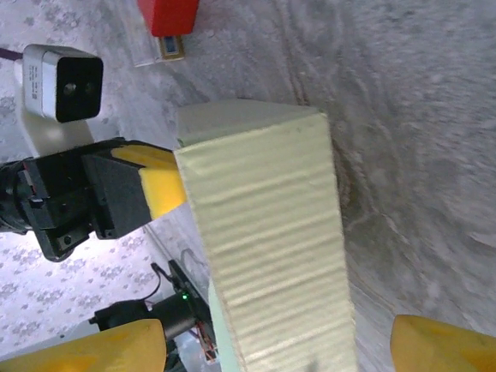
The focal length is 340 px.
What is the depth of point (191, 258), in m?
0.486
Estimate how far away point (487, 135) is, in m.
0.103
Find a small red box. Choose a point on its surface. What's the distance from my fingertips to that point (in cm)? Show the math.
Where the fingertips would meet: at (278, 332), depth ≈ 9.3 cm
Small red box: at (169, 17), depth ≈ 22.1 cm
Forward = object depth - fingertip depth = 22.1 - 9.3 = 12.8 cm
Right of the fingertips ≈ -7.1 cm
Down from the fingertips ≈ -16.1 cm
Straight-line distance = sqrt(forward^2 + right^2 + down^2) = sqrt(12.8^2 + (-7.1)^2 + (-16.1)^2) = 21.8 cm
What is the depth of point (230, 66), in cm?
21.5
